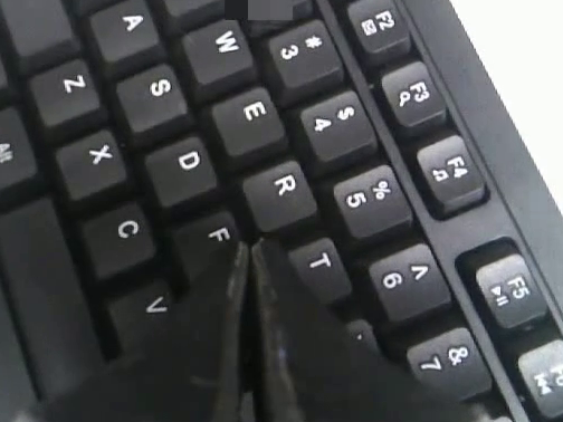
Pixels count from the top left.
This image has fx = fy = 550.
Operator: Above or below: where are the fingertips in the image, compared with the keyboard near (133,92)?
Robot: below
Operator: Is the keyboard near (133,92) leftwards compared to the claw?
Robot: yes
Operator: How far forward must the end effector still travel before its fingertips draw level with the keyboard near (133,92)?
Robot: approx. 0.029 m
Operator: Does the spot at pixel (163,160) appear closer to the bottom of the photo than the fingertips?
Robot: no
